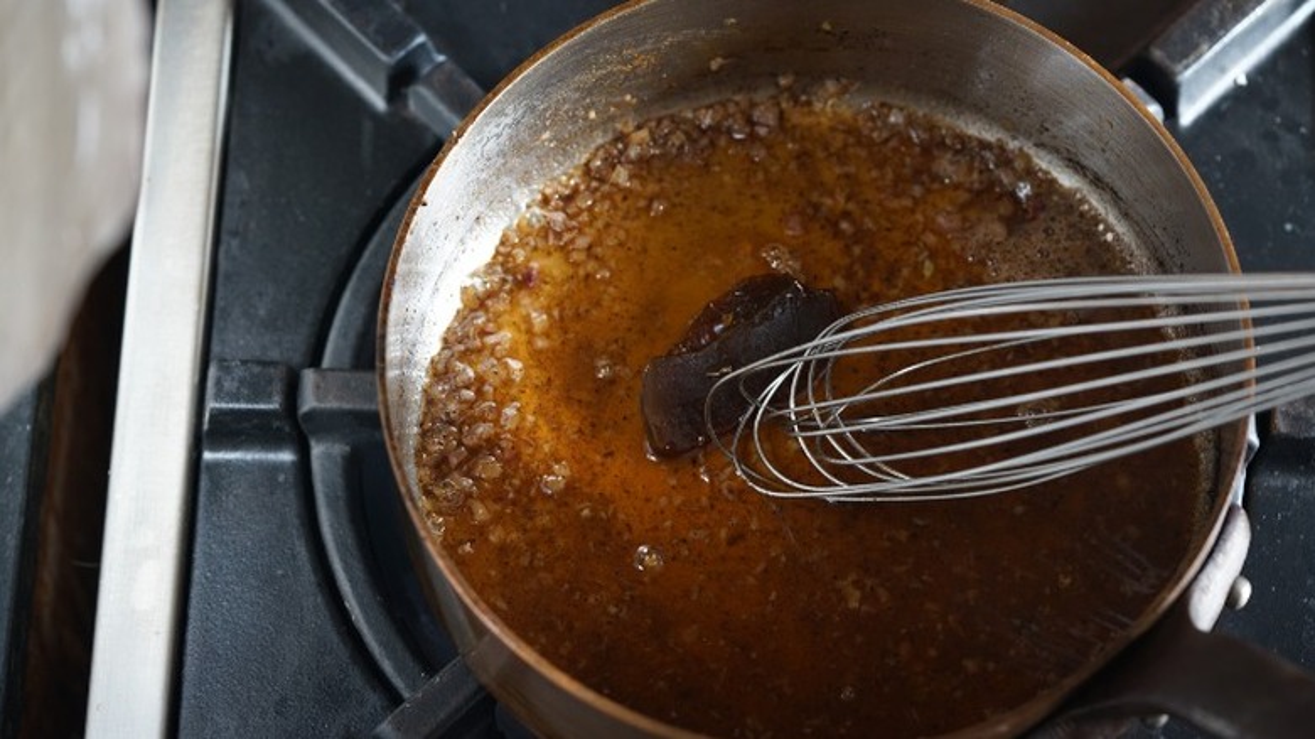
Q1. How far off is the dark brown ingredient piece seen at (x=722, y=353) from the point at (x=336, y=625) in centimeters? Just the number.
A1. 9.7

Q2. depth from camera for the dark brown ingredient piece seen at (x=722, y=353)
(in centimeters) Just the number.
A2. 43.0

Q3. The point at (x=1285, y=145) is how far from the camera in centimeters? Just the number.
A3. 46.6

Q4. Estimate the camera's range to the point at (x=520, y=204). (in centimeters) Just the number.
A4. 46.7

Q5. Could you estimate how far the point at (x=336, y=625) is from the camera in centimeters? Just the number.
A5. 43.0

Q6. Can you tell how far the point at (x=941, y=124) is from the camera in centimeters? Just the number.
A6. 47.3

